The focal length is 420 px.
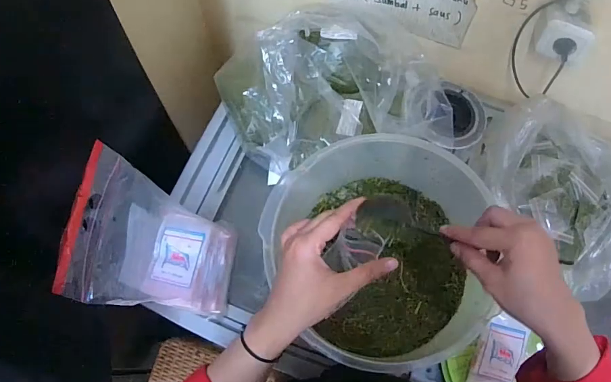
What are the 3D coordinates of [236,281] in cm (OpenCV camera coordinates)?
(-10.5, 14.1, 62.9)

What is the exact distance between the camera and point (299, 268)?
0.341 meters

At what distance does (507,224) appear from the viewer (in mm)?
304

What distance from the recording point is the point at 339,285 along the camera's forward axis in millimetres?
338

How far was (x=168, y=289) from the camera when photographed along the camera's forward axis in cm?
52.5

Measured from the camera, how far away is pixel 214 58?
89.7 cm

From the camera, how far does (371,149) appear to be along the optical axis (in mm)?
575

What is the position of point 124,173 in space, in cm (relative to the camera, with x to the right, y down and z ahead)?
(-23.7, -1.7, 51.3)

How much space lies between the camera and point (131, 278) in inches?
19.95

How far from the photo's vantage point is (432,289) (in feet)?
1.585

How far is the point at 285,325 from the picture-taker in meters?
0.333
